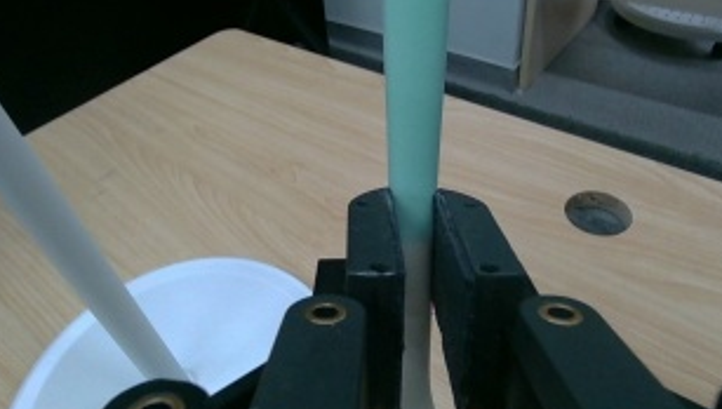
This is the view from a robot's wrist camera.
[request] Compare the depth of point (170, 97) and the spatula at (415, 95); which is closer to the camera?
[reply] The spatula at (415, 95) is nearer.
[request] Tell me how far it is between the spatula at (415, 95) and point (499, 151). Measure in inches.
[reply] Looks like 15.6 inches.
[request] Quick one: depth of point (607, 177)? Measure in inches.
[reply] Approximately 16.8 inches.
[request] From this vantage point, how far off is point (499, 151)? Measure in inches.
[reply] Looks like 18.3 inches.
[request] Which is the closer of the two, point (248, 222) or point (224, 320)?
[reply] That's point (224, 320).
